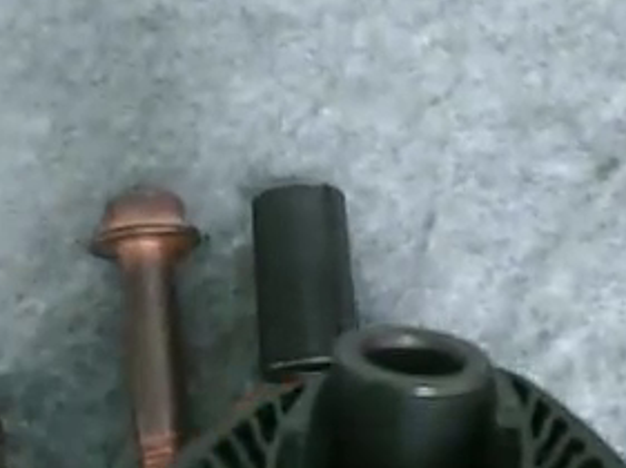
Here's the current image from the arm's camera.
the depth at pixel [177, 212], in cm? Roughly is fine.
19 cm
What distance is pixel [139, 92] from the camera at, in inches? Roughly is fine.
8 in
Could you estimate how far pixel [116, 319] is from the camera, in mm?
198 mm
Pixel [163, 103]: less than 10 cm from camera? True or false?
False
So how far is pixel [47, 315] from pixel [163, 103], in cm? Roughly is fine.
5 cm
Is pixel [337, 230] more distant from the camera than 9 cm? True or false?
True
